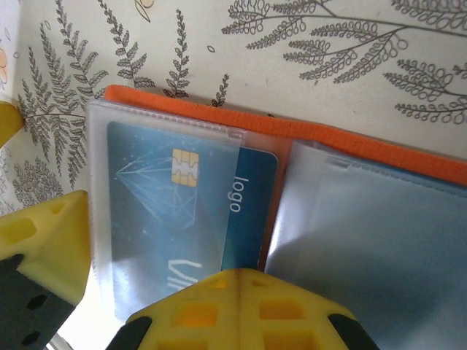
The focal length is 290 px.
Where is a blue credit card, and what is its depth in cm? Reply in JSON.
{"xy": [250, 195], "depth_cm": 8.2}
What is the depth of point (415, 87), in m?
0.065
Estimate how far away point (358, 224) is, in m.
0.073
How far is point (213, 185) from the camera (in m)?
0.084
